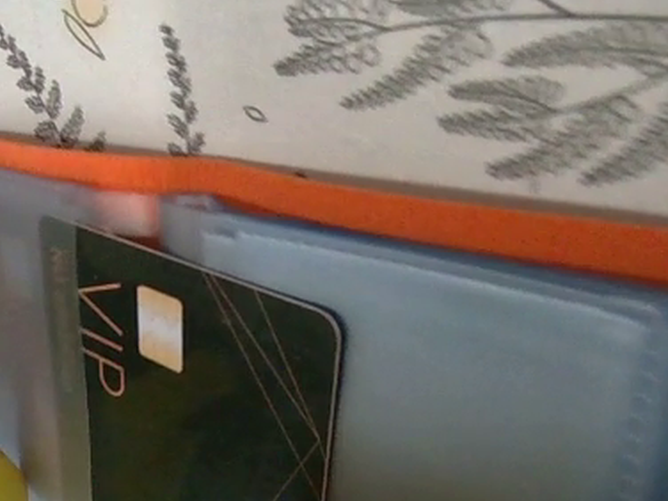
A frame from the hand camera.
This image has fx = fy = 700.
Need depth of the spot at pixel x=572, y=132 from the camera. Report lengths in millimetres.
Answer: 71 millimetres
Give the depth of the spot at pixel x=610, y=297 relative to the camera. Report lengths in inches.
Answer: 2.7 inches
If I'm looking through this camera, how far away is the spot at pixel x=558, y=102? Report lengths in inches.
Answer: 2.8 inches
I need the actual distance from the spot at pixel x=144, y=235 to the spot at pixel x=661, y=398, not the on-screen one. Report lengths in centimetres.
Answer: 6.8 centimetres
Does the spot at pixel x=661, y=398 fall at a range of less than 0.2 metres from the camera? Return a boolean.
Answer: true
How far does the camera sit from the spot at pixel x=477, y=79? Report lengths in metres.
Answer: 0.074 metres
